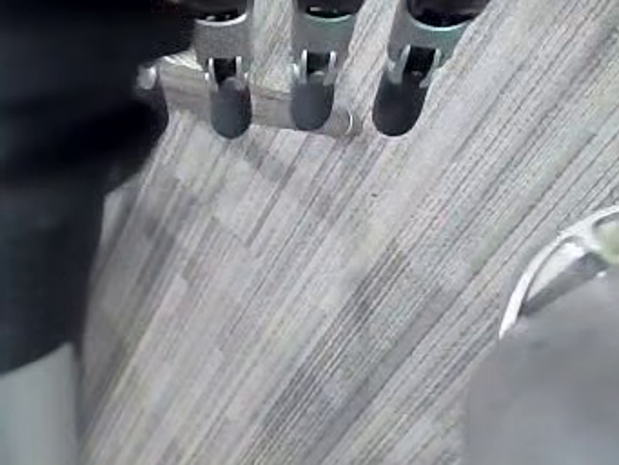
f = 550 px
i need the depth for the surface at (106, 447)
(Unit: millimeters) 932 mm
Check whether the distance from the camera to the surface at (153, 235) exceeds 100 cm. no
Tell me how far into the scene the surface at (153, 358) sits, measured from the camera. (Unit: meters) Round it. 0.87 m
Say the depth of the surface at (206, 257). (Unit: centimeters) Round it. 80 cm
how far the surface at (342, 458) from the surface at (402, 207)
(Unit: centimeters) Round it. 33 cm
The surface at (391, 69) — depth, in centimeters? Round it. 16 cm
